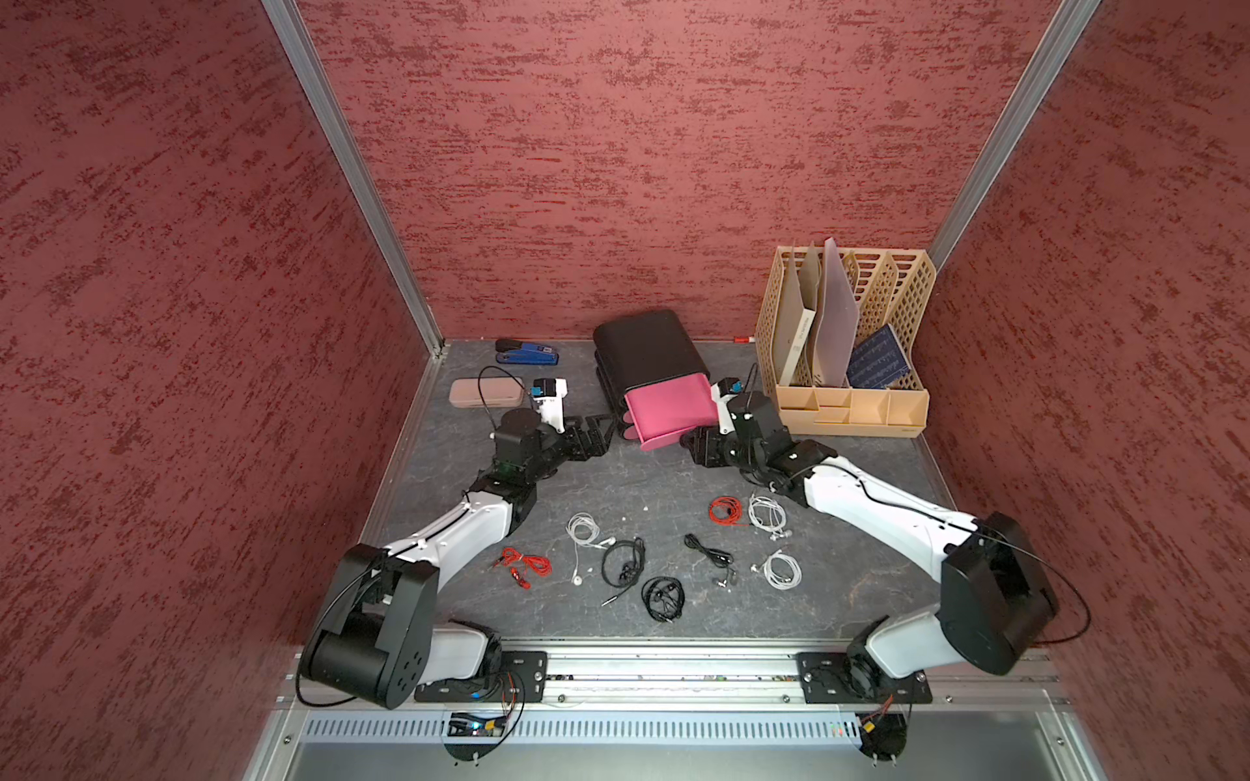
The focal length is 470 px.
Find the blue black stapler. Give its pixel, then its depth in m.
(517, 351), 1.175 m
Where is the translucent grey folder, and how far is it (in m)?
(834, 333), 1.045 m
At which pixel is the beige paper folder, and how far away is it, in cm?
(800, 301), 88.0 cm
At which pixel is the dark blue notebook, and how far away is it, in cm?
(877, 360), 103.9 cm
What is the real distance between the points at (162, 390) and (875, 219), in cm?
120.5
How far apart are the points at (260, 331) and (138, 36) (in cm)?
35.3
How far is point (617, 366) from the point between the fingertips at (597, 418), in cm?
14.9
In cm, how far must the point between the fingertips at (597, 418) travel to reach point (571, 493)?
20.1
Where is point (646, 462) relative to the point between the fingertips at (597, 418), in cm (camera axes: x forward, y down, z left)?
14.7, 10.5, -9.0
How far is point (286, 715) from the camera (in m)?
0.725
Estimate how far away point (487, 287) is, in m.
1.140
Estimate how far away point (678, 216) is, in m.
0.988
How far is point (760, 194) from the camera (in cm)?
95.4
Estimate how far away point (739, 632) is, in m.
0.804
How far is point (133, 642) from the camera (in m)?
0.524
